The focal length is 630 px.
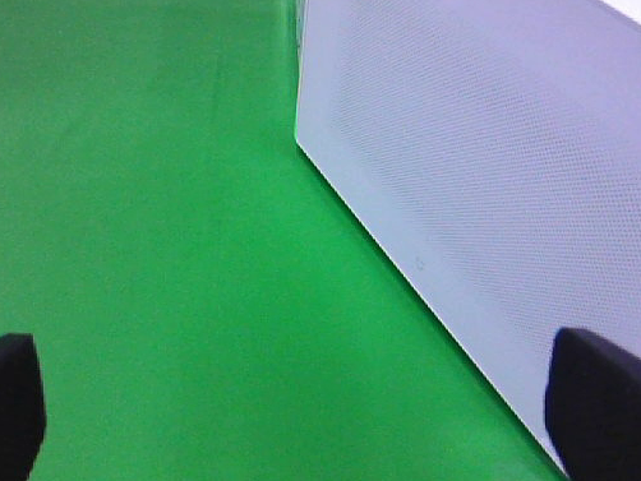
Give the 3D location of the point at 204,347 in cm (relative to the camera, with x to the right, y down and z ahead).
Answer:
(-7.7, 7.1, 42.0)

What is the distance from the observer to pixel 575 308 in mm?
320

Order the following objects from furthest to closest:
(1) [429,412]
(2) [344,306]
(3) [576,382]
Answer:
(2) [344,306]
(1) [429,412]
(3) [576,382]

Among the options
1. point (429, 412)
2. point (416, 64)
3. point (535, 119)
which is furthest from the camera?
point (429, 412)

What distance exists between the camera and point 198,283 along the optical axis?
45.3 cm

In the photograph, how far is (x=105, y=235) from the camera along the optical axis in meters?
0.47

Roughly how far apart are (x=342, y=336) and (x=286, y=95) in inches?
10.63

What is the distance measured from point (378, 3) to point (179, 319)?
243 mm

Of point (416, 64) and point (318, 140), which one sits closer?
point (416, 64)

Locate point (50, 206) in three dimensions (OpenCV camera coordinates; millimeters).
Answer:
(-212, -27, 489)

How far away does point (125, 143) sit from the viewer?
1.782 feet

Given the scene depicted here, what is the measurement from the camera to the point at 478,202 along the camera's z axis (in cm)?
35.6

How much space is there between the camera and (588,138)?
275mm

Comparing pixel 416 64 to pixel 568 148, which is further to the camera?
pixel 416 64

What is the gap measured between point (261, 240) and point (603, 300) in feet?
0.84

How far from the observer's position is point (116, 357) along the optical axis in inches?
16.15

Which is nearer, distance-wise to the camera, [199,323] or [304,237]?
[199,323]

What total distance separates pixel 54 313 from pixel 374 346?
219 mm

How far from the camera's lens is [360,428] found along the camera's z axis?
39.3 centimetres

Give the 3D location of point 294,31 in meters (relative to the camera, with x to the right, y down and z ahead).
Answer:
(-0.028, -0.228, 0.676)

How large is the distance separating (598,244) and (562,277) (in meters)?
0.03

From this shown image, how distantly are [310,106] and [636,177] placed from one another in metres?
0.29

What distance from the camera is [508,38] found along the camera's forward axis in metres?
0.29
